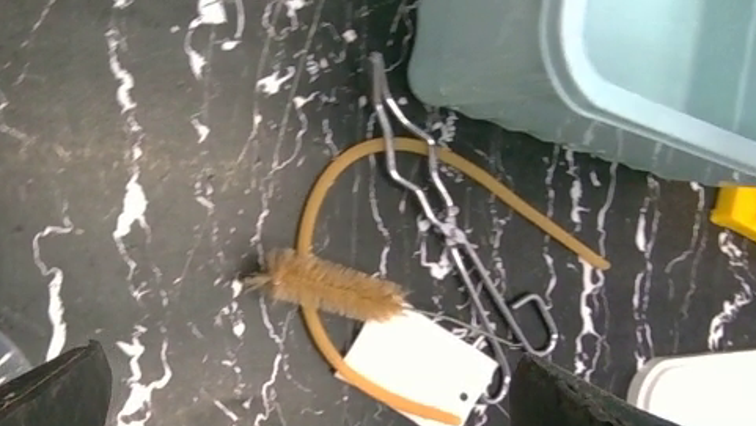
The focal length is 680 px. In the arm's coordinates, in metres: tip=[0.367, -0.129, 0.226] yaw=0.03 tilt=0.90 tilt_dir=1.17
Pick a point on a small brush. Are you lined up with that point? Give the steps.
Small brush: at (305, 280)
Going straight down, the gripper lands at: (113, 283)
Error right in the image ≈ 0.092 m
Error up in the image ≈ -0.001 m
Image right, in the arm's axes = (cos(yaw), sin(yaw)) = (cos(0.03), sin(0.03)) = (1.000, 0.030)
Image up, in the arm's axes = (-sin(yaw), cos(yaw)) = (-0.030, 1.000)
Move = error right · image right + error up · image up = 0.092 · (1.000, 0.030) + (-0.001) · (-0.030, 1.000) = (0.092, 0.002) m
Goal = tip + move = (0.367, -0.129) + (0.092, 0.002) = (0.459, -0.127) m
Length of the move = √(0.092² + 0.002²) = 0.092 m
Lined up (within 0.02 m)? 0.092 ≥ 0.02, so no
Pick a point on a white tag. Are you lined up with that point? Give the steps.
White tag: at (407, 352)
Going straight down, the gripper lands at: (113, 283)
Error right in the image ≈ 0.170 m
Error up in the image ≈ -0.048 m
Image right, in the arm's axes = (cos(yaw), sin(yaw)) = (cos(0.03), sin(0.03)) = (1.000, 0.030)
Image up, in the arm's axes = (-sin(yaw), cos(yaw)) = (-0.030, 1.000)
Move = error right · image right + error up · image up = 0.170 · (1.000, 0.030) + (-0.048) · (-0.030, 1.000) = (0.171, -0.043) m
Goal = tip + move = (0.367, -0.129) + (0.171, -0.043) = (0.538, -0.172) m
Length of the move = √(0.171² + (-0.043)²) = 0.176 m
Lined up (within 0.02 m)? 0.176 ≥ 0.02, so no
